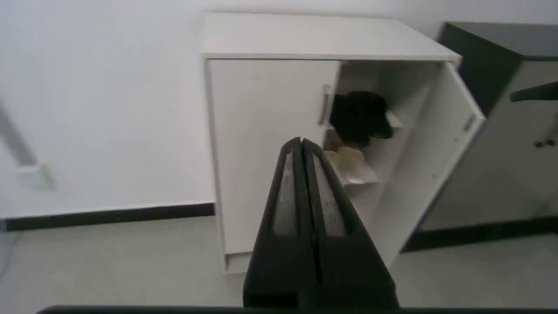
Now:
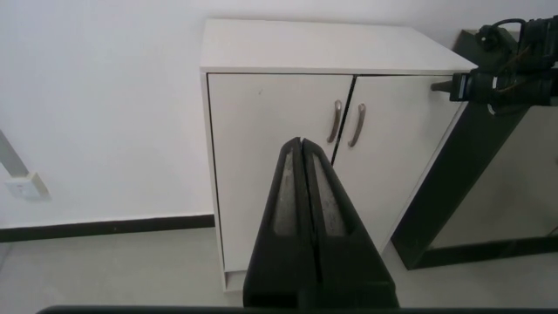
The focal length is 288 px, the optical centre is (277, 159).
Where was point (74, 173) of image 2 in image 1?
[80, 162]
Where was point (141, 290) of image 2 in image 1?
[145, 275]
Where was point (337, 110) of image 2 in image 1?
[327, 94]
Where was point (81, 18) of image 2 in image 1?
[88, 13]
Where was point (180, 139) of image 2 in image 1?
[181, 129]
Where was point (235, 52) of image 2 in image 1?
[234, 41]
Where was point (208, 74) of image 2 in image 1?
[209, 60]
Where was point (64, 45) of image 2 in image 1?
[72, 39]
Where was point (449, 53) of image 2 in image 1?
[432, 42]
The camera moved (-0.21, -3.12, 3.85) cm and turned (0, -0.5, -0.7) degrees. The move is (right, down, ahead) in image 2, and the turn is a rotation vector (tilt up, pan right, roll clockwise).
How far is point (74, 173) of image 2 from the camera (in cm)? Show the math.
Same point in image 1: (80, 162)
Lens distortion: small
Corrected for the turn = (80, 162) rotated by (0, 0.5, 0.7) degrees = (84, 160)
Shift in y = 160 - 173 = -13 px
Pixels from centre = 160 - 159 = 1 px
Depth = (focal length * move down - pixels from centre * move ahead) / shift = (288 * (-3.12) - 1 * 3.85) / (-13) = (-898.56 - 3.85) / (-13) = -902.41 / (-13) = 69.4 cm
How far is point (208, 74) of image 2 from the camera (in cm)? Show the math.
Same point in image 1: (209, 60)
Lens distortion: small
Corrected for the turn = (209, 60) rotated by (0, 0.5, 0.7) degrees = (213, 59)
Shift in y = 59 - 74 = -15 px
Pixels from centre = 59 - 159 = -100 px
Depth = (focal length * move down - pixels from centre * move ahead) / shift = (288 * (-3.12) - (-100) * 3.85) / (-15) = (-898.56 - (-385)) / (-15) = -513.56 / (-15) = 34.2 cm
